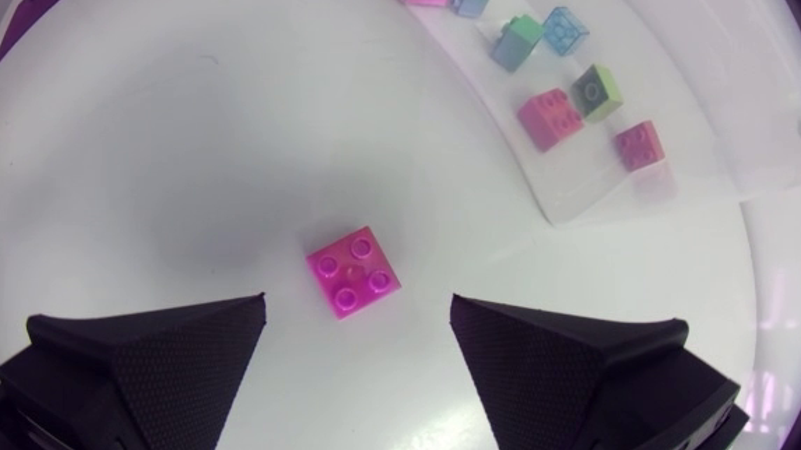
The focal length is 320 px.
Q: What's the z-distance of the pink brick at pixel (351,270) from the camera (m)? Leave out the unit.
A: 0.135
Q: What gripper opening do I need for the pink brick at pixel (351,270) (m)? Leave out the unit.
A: 0.031
